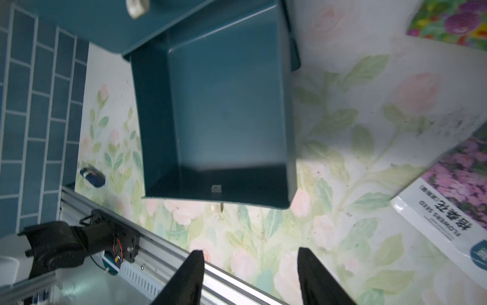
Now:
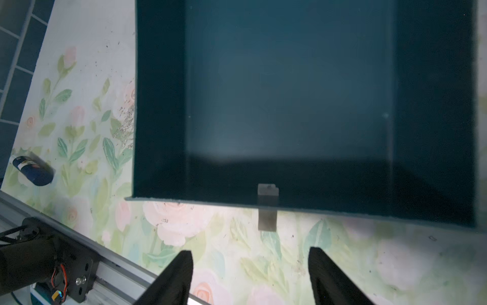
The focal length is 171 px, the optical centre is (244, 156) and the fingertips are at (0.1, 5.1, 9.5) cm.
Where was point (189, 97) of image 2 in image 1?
[177, 129]
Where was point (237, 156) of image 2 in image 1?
[209, 165]
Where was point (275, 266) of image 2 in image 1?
[247, 236]
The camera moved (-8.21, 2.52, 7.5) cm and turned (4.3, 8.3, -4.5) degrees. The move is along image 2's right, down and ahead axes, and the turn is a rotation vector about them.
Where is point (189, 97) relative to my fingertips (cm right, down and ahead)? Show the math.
In image 1: (177, 129)
Lens distortion: small
Without the rotation = (177, 129) rotated by (-4.3, -8.3, 4.5) degrees = (149, 134)
Shift in x = 149 − 189 = -40 px
Pixels from centre = 149 − 244 = -95 px
Depth = (focal length × move right − pixels from centre × move ahead) / shift = (171 × (-8.21) − (-95) × 7.5) / (-40) = (-1403.91 − (-712.5)) / (-40) = -691.41 / (-40) = 17.3 cm
Right of the camera ≈ -5.5 cm
Down from the camera ≈ -5.6 cm
Offset = (right, down, depth) − fingertips = (-5.5, -5.6, 17.3) − (0.1, 5.1, 9.5) = (-5.6, -10.7, 7.8) cm
If I closed now, would that point be between the fingertips? no
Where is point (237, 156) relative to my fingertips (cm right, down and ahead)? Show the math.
In image 1: (209, 165)
Lens distortion: small
Without the rotation = (209, 165) rotated by (-4.3, -8.3, 4.5) degrees = (181, 175)
Shift in x = 181 − 237 = -56 px
Pixels from centre = 181 − 244 = -63 px
Depth = (focal length × move right − pixels from centre × move ahead) / shift = (171 × (-8.21) − (-63) × 7.5) / (-56) = (-1403.91 − (-472.5)) / (-56) = -931.41 / (-56) = 16.6 cm
Right of the camera = (x − centre x) × depth / focal length = (237 − 244) × 16.6 / 171 = -0.7 cm
Down from the camera = (y − centre y) × depth / focal length = (156 − 156) × 16.6 / 171 = 0.0 cm
Offset = (right, down, depth) − fingertips = (-0.7, 0.0, 16.6) − (0.1, 5.1, 9.5) = (-0.8, -5.1, 7.1) cm
If I closed now, would that point be between the fingertips? no
